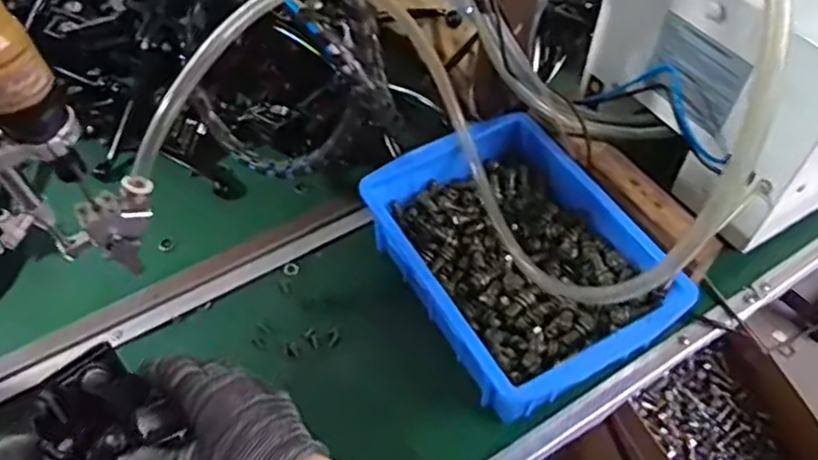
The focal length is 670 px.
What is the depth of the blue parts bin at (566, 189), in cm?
57.8
